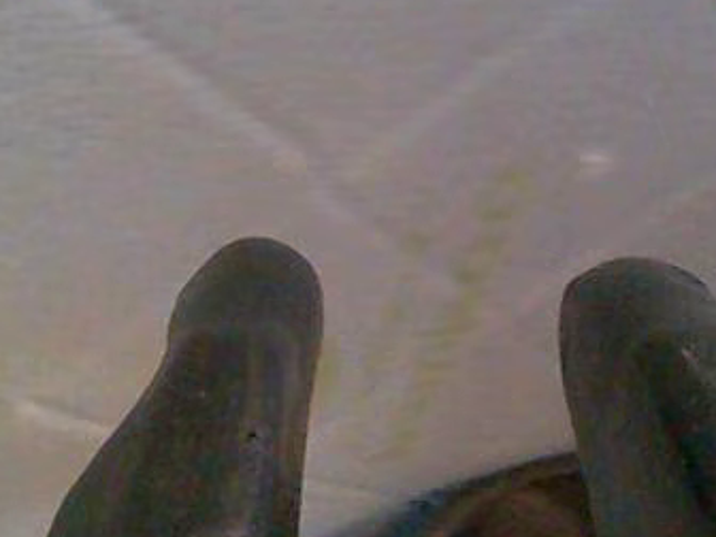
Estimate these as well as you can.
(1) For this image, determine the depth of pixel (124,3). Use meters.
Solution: 0.150 m
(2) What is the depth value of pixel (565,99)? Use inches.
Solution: 8.3 in
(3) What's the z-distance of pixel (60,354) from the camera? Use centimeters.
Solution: 21.8 cm
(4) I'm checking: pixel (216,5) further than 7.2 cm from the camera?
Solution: Yep
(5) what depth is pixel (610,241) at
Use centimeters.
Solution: 27.4 cm
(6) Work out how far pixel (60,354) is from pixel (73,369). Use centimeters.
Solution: 0.8 cm
